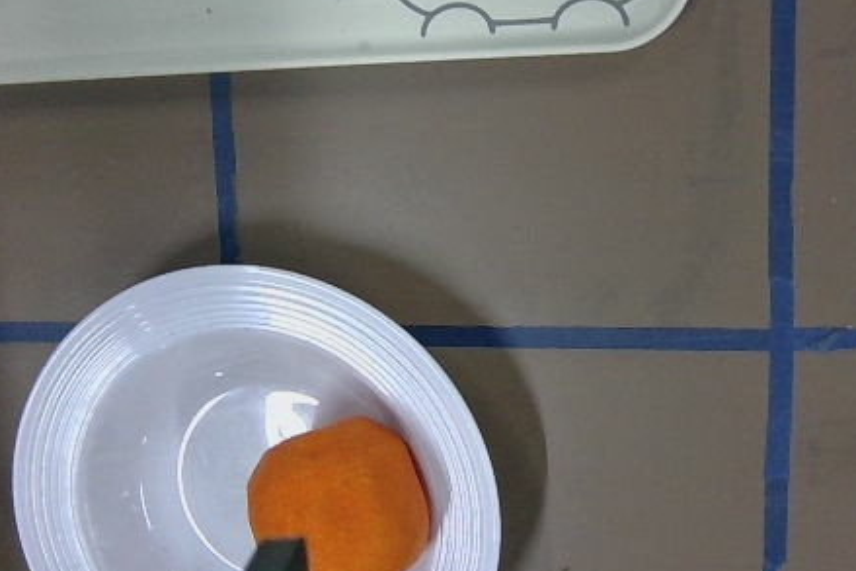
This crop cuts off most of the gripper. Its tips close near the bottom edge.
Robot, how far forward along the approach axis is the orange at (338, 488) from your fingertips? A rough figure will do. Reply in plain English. The orange at (338, 488) is 20 cm ahead.
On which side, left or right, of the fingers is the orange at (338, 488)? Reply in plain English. Left, no doubt.
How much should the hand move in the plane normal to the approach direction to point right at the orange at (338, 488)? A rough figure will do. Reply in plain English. It's 8 cm to the left and 7 cm down in the gripper's frame.
